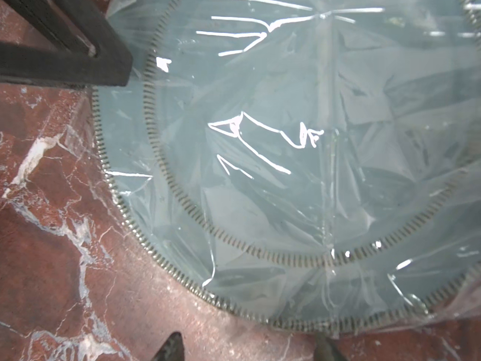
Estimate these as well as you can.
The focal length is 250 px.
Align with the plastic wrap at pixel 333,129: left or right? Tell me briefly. Relative to the end effector, the plastic wrap at pixel 333,129 falls on the right.
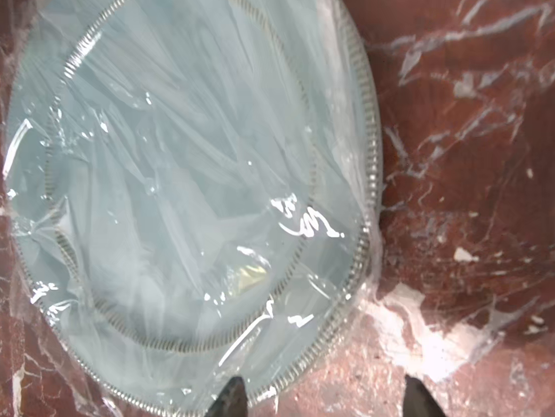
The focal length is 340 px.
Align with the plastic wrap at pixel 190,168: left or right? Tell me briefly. Relative to the end effector, the plastic wrap at pixel 190,168 falls on the left.
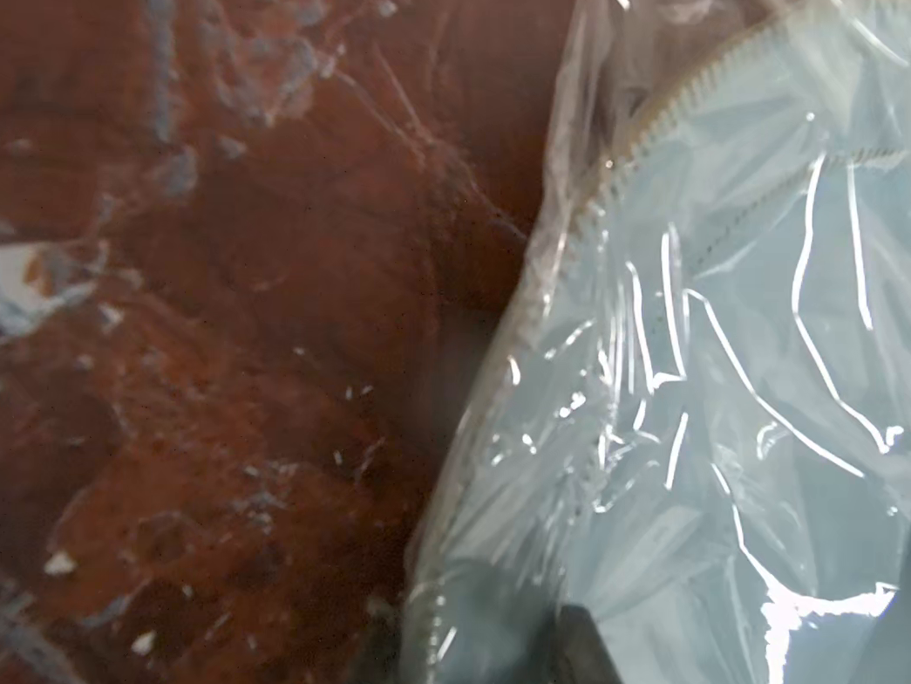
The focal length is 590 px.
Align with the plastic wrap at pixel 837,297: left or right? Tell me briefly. Relative to the end effector, the plastic wrap at pixel 837,297 falls on the right.
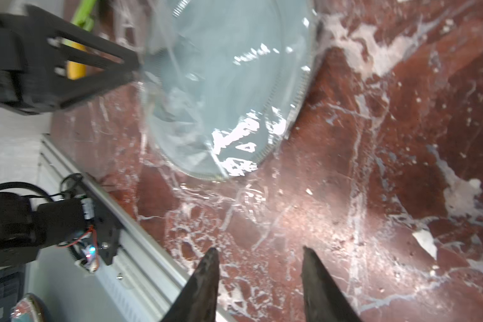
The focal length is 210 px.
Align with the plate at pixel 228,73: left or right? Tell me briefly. Relative to the end effector, the plate at pixel 228,73 falls on the left.
